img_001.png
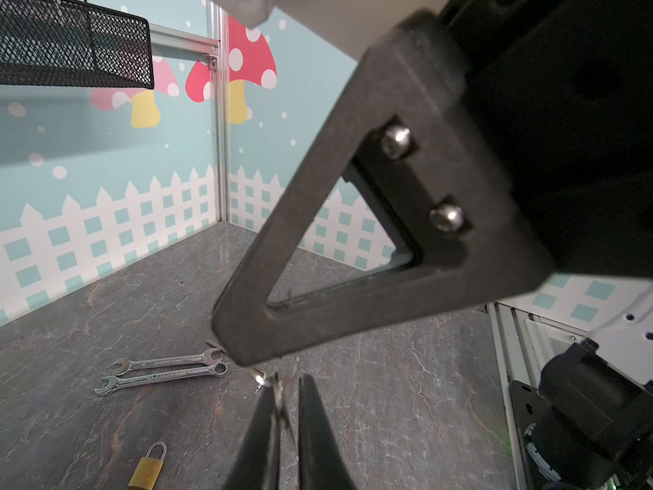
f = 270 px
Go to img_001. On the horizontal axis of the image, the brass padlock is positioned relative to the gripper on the left.
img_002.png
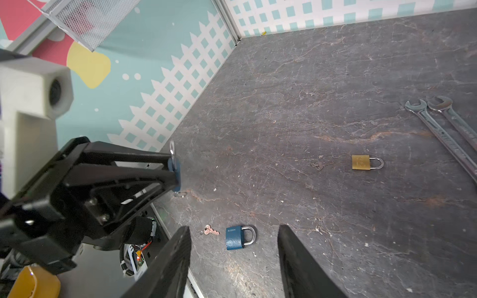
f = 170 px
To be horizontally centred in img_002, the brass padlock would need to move left.
